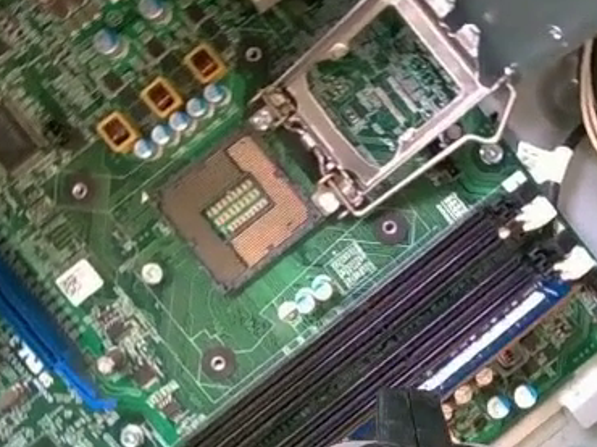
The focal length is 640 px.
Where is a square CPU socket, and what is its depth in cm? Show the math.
Location: (239, 212)
Edge pixels: (198, 163), (275, 257)
Size in the image = √((275 − 198)² + (257 − 163)²) = 122 px
True size ≈ 4.1 cm
Depth = focal length × true size ÷ size in the image = 640 × 4.1 ÷ 122 = 21.5 cm
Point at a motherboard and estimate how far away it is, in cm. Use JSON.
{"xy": [166, 212], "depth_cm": 21.4}
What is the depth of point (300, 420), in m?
0.21
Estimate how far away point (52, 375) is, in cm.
21.7
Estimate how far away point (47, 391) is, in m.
0.22
